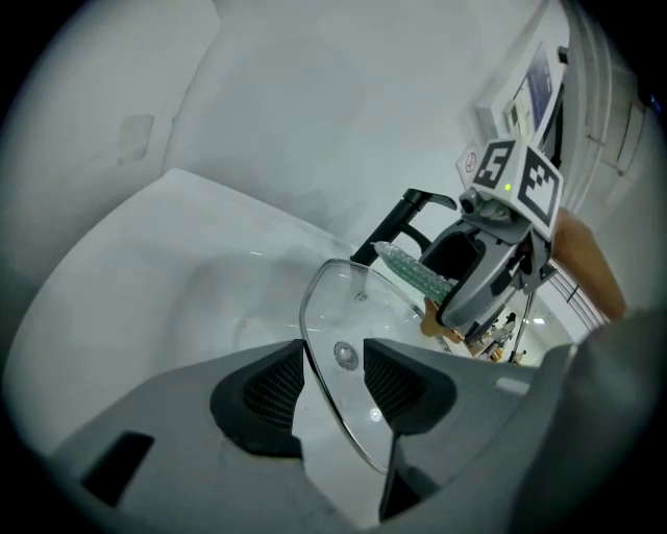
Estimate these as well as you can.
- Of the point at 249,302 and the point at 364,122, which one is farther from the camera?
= point at 364,122
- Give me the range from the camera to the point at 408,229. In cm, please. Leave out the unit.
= 25.3
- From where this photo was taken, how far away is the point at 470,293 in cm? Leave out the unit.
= 10.7
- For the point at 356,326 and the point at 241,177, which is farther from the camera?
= point at 356,326
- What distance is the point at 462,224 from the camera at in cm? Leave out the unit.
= 16.7
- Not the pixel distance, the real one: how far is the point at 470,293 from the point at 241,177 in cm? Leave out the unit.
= 34.5
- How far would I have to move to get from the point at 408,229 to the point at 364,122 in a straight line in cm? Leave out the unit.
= 21.6
